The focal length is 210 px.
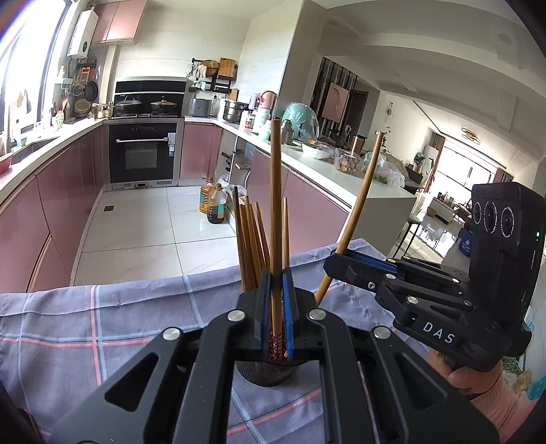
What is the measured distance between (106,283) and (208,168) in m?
1.70

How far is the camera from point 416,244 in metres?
3.13

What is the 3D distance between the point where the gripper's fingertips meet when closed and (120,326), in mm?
256

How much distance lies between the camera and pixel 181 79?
1.89m

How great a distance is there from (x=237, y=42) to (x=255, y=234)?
299.8 centimetres

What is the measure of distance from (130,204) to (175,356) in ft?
7.00

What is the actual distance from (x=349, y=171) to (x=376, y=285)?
92.0cm

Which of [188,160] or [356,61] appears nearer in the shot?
[188,160]

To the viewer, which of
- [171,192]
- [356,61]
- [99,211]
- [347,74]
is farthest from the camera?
[347,74]

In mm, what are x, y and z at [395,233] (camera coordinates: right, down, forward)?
(653, 69, 1005)

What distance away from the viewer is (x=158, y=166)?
6.458ft

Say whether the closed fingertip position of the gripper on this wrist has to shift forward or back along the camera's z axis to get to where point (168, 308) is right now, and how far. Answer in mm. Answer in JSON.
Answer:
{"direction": "forward", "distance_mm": 132}

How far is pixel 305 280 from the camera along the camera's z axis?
15.29 inches

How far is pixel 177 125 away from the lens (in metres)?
1.83

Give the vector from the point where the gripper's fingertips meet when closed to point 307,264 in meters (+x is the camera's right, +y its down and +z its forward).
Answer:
(0.070, 0.057, 0.299)

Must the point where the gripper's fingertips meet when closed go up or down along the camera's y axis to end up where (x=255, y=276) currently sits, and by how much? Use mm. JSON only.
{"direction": "down", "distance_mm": 22}

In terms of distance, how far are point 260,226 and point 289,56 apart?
5.903 ft

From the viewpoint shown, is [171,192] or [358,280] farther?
[171,192]

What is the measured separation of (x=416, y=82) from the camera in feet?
7.98

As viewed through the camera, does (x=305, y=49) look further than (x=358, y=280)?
Yes

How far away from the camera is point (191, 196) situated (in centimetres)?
209.1

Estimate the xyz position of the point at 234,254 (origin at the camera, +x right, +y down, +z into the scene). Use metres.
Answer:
(-0.294, 0.246, 1.511)

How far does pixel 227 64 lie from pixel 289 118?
4.931ft

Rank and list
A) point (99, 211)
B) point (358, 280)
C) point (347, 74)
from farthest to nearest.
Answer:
point (347, 74), point (99, 211), point (358, 280)

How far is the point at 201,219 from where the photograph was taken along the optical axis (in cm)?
178.9

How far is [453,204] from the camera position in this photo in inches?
138.63

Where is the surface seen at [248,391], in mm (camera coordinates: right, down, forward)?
(-32, 211, 194)
